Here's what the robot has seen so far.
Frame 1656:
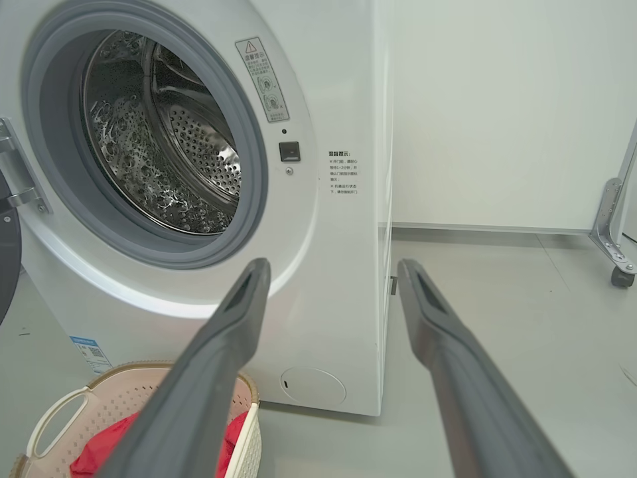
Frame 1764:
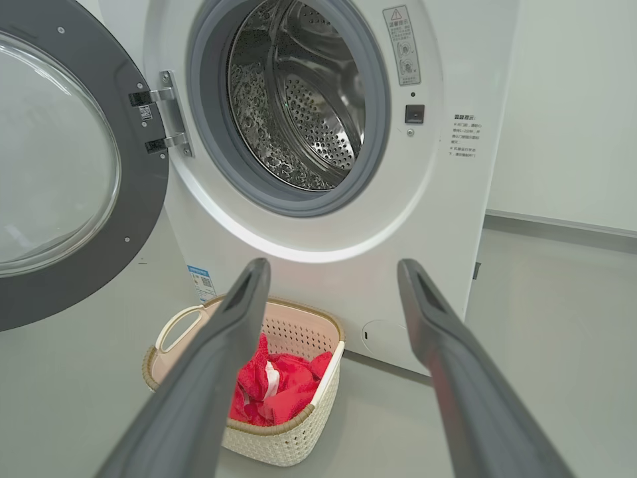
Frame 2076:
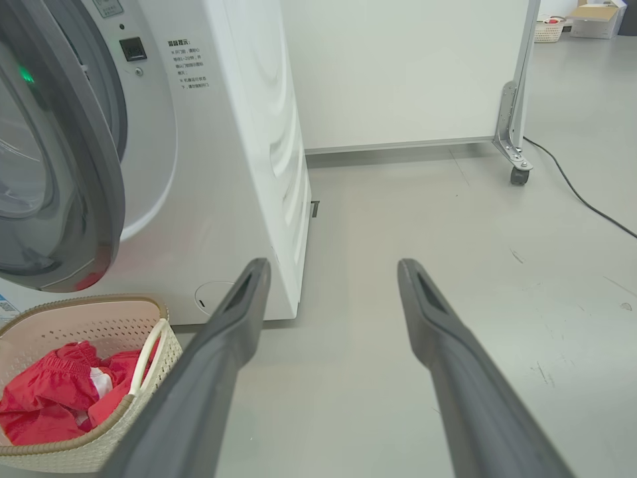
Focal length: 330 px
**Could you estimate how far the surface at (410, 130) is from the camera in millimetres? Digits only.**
961

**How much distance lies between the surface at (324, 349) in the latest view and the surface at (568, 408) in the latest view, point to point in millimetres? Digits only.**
359

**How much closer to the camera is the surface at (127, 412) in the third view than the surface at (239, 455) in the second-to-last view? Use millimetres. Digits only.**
132

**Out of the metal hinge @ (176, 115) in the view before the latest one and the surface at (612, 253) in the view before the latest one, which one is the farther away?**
surface at (612, 253) in the view before the latest one

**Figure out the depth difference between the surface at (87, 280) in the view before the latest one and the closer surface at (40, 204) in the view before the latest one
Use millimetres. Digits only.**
73

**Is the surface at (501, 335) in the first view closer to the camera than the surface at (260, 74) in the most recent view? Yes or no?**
no

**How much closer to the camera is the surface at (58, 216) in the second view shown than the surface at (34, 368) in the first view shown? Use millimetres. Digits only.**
281

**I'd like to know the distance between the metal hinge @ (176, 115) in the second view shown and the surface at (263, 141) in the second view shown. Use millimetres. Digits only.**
283

